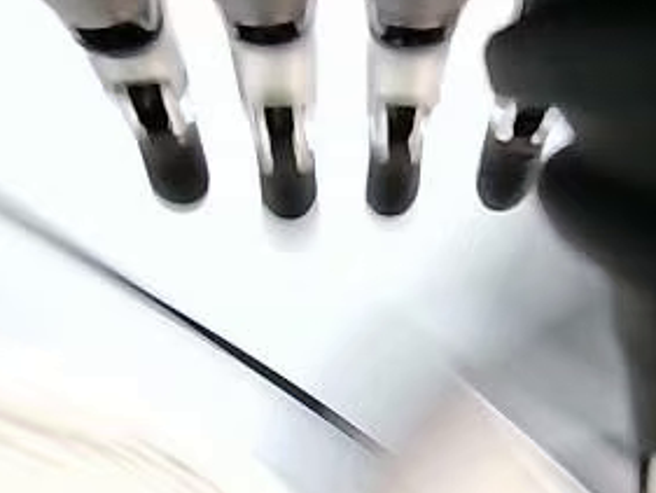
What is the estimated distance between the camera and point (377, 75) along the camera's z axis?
0.151 metres

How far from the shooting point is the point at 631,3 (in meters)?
0.058

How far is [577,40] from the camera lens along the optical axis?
0.061 meters

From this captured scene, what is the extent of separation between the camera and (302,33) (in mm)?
140

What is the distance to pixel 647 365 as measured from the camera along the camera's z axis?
66mm

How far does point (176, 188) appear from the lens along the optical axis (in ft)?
0.550

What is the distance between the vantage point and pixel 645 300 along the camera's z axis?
63 mm

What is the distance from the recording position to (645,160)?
0.060 metres

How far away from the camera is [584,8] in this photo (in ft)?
0.200
